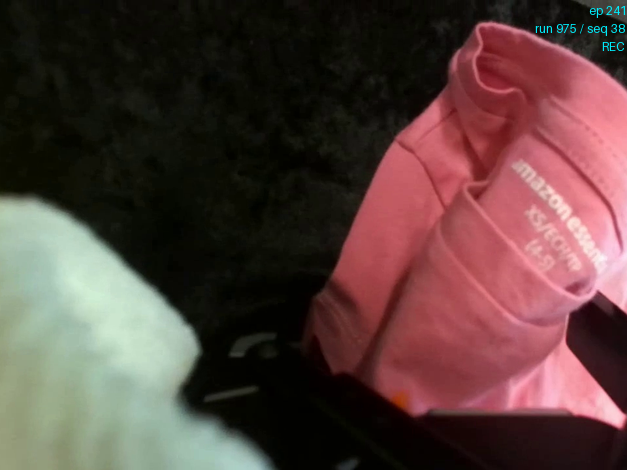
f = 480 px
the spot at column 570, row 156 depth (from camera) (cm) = 11.5
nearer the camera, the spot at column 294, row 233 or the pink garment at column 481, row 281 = pink garment at column 481, row 281
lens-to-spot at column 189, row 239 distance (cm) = 15.5
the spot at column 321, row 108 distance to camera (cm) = 16.5
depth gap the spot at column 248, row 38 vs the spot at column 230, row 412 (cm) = 4.6
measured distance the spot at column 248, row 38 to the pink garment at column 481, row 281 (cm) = 10.8
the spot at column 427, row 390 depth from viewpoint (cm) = 12.4
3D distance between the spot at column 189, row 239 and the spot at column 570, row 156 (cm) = 11.2
